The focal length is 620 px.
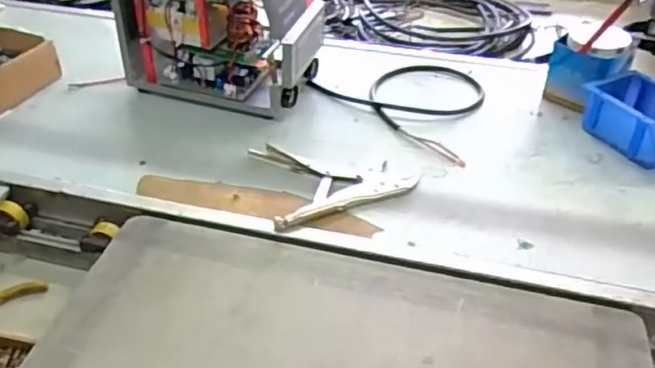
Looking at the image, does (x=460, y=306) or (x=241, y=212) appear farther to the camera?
(x=241, y=212)

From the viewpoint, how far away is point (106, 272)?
27.30 inches

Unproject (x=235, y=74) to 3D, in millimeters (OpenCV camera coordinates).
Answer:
(-143, -170, 944)

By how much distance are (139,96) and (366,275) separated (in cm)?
50.5

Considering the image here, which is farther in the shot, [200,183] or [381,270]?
[200,183]

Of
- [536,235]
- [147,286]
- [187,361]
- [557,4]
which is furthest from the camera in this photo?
[557,4]

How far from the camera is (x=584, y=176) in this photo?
856 millimetres

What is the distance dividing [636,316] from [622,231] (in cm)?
13.3

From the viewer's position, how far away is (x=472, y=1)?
1470 mm

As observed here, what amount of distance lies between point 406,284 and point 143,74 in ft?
1.798

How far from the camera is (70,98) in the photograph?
97.0cm

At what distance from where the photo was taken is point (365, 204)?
78.9cm

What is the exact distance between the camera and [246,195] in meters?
0.794

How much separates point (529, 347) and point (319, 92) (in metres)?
0.523

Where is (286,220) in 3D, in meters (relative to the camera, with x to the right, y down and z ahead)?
(-0.050, 0.044, 0.748)

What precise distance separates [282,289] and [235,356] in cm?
9.9

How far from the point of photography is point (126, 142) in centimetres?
88.2

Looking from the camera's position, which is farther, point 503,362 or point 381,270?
point 381,270

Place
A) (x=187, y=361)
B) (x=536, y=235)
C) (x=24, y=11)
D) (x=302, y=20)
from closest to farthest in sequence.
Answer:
(x=187, y=361), (x=536, y=235), (x=302, y=20), (x=24, y=11)

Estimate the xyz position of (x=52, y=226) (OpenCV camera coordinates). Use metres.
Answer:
(-0.372, 0.057, 0.825)

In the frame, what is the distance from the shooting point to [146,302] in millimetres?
664

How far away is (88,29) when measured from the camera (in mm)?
1338

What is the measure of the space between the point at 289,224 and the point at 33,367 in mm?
312
